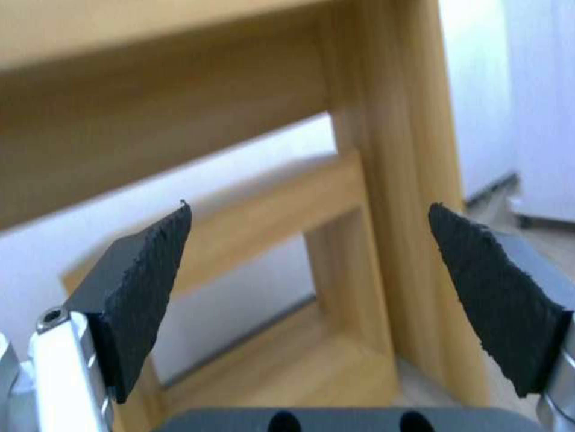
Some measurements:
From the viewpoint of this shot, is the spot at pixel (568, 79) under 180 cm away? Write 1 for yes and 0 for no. 1
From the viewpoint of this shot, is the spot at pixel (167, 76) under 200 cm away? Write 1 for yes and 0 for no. 1
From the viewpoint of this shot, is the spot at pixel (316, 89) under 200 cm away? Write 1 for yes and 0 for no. 1
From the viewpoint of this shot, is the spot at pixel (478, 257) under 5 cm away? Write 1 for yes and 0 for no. 0
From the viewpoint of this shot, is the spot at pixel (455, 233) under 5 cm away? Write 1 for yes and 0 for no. 0
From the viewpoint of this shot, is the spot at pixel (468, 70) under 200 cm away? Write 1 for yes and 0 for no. 1
